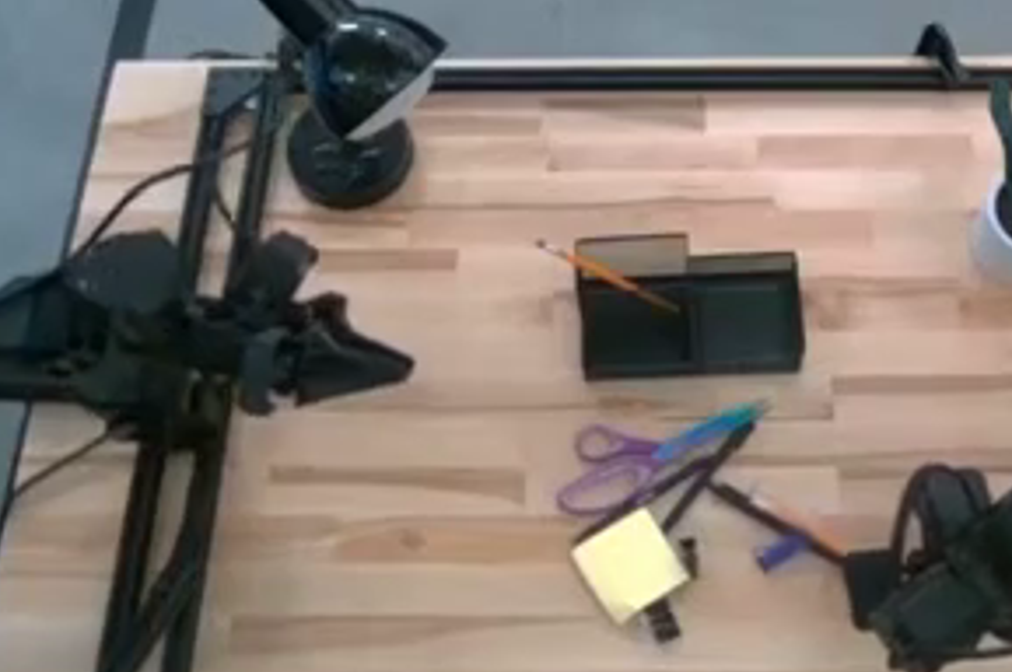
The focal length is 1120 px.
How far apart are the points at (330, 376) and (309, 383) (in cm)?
1.7
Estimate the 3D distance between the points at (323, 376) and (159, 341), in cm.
11.8
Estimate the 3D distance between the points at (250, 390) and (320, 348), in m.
0.069
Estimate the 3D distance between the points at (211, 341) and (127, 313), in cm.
7.6
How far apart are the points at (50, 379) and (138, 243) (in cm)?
23.7
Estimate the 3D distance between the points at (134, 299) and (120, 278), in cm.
1.8
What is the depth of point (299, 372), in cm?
78.7
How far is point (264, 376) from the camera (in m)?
0.739
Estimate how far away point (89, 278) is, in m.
0.725
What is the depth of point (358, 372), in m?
0.812
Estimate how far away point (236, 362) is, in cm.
80.4
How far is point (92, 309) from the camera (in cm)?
77.0
